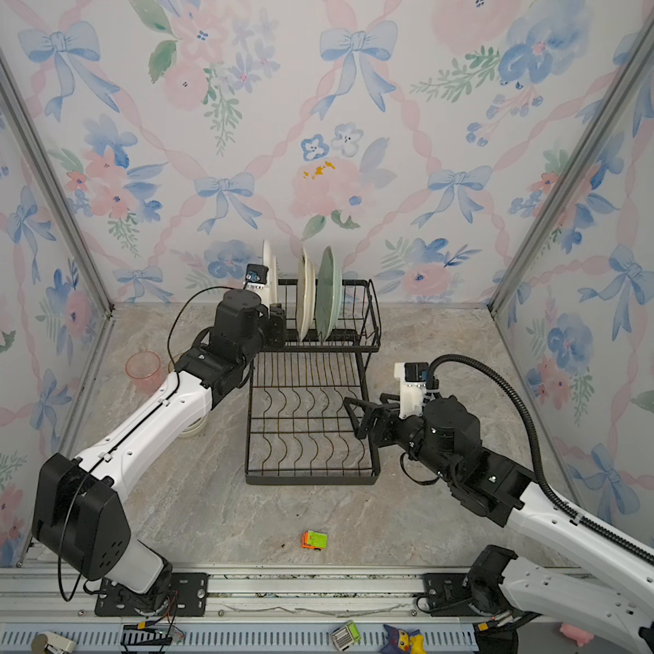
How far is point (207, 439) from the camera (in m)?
0.956
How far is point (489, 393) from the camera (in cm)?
104.4
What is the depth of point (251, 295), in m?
0.611
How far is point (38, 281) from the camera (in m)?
0.927
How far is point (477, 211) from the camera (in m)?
1.031
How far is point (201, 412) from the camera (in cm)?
55.1
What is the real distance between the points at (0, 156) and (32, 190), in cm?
10.8
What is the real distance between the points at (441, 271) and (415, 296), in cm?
11.1
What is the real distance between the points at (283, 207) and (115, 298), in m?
0.591
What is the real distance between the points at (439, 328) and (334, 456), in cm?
52.6
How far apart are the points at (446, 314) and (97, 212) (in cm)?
100.5
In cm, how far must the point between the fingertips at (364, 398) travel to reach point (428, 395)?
13.8
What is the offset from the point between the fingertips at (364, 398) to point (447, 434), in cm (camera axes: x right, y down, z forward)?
6.8, 2.3, -20.5
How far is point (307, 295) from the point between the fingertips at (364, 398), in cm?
21.7
